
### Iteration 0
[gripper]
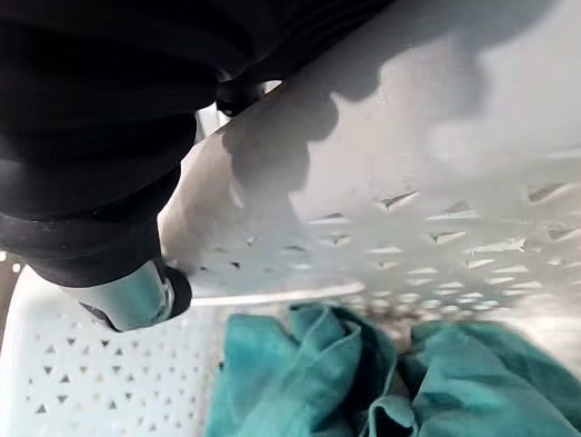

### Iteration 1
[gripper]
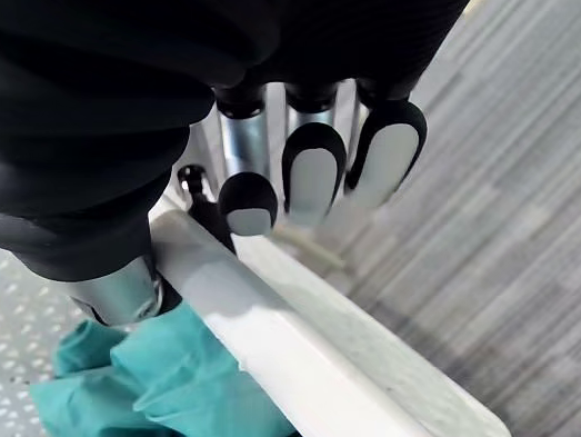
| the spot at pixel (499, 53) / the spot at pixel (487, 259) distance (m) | 0.556 |
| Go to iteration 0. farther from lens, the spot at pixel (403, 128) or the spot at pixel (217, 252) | spot at pixel (217, 252) |
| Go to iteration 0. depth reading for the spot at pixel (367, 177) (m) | 0.071 |
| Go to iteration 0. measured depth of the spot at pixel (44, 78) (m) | 0.040 |
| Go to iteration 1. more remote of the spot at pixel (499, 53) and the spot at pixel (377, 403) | spot at pixel (499, 53) |
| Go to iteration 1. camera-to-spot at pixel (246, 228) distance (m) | 0.098 |
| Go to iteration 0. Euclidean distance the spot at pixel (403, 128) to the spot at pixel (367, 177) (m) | 0.013 |
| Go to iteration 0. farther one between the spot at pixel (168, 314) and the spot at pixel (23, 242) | spot at pixel (168, 314) |
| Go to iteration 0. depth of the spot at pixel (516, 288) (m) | 0.123 |
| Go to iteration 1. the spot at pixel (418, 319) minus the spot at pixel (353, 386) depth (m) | 0.609 |
